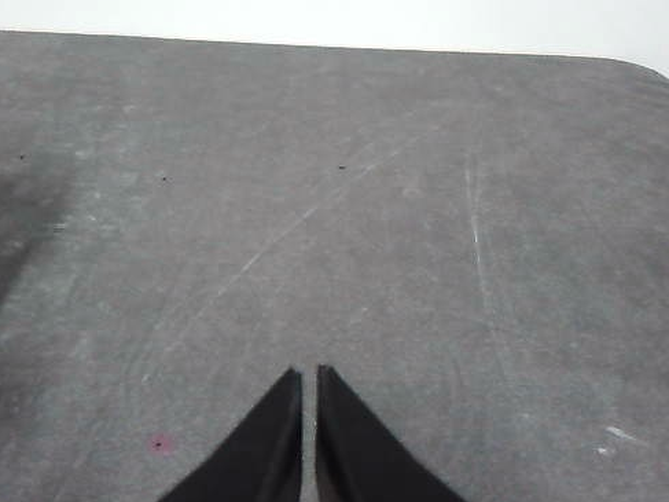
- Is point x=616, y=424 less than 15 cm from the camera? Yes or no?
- no
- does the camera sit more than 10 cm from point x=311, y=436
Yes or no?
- yes
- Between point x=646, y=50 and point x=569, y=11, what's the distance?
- 10.8 cm
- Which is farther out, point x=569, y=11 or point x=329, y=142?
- point x=569, y=11
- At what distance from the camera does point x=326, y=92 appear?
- 58.0 cm
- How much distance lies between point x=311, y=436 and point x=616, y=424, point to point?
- 13.4 cm
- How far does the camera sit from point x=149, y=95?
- 53.5 cm
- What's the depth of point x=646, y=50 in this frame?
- 72.4 cm
